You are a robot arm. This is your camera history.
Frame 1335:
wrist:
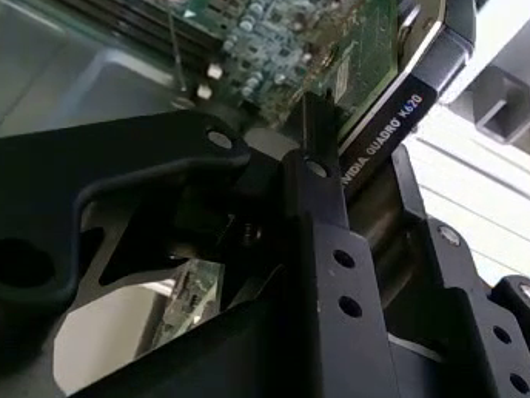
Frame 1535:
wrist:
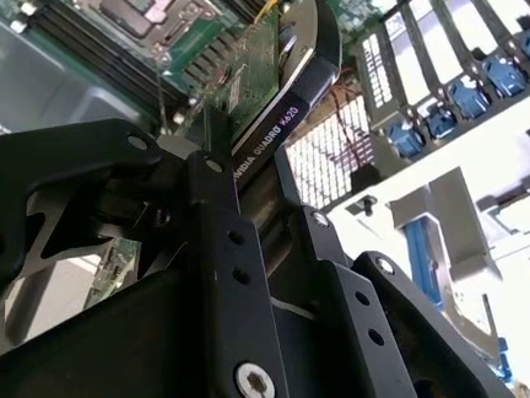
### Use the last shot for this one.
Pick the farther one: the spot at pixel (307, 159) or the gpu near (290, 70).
The spot at pixel (307, 159)

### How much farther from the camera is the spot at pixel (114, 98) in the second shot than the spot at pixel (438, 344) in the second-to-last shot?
323 millimeters

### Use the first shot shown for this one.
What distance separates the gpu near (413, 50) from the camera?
120 millimeters

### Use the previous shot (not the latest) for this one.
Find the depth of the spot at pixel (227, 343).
77 millimeters

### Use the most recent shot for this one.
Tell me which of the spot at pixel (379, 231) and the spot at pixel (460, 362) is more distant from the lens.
The spot at pixel (379, 231)

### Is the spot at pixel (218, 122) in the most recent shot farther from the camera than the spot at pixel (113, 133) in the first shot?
Yes

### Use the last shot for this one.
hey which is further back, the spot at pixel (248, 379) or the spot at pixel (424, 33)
The spot at pixel (424, 33)

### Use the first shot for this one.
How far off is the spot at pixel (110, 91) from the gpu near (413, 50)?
317 millimeters

